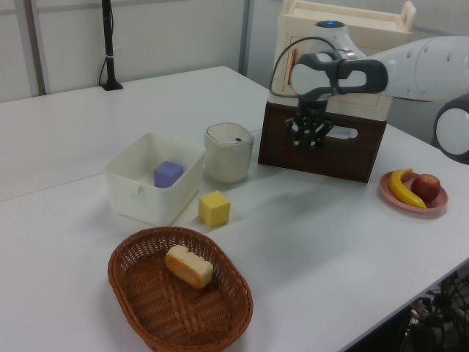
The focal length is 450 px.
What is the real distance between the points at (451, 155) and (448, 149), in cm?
1.2
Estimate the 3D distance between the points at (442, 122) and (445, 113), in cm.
1.5
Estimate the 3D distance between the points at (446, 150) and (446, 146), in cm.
1.0
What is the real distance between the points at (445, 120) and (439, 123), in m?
0.02
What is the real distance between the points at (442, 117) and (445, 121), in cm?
1.1
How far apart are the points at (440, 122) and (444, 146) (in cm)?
3.7
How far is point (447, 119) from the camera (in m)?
0.66
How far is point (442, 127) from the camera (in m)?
0.67
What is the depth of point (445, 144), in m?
0.67
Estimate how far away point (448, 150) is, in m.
0.67
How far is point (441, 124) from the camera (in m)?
0.67
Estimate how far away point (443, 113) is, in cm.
67.2
